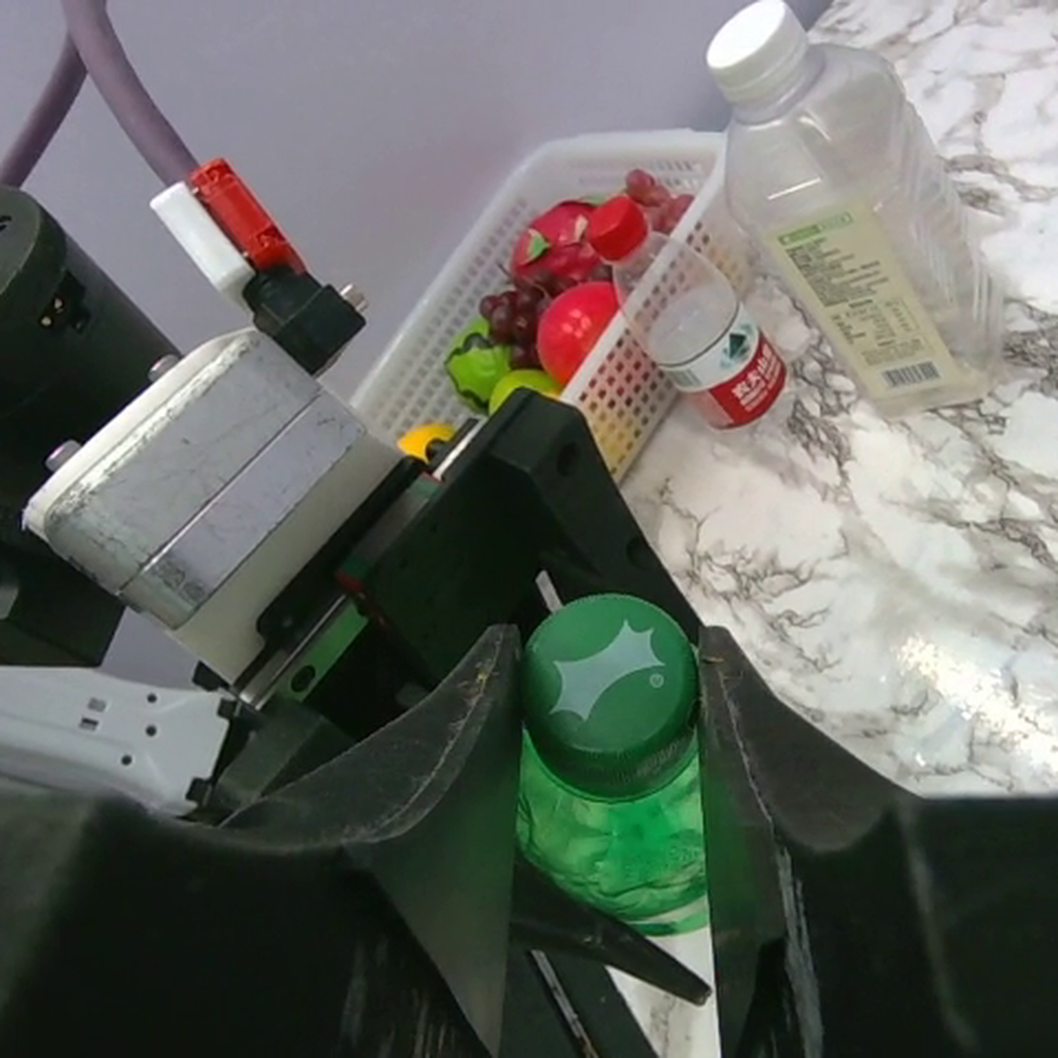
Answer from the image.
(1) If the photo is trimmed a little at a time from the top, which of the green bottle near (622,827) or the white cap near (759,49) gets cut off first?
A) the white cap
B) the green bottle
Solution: A
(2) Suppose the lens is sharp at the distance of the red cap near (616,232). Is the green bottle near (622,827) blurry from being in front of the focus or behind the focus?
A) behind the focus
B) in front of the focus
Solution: B
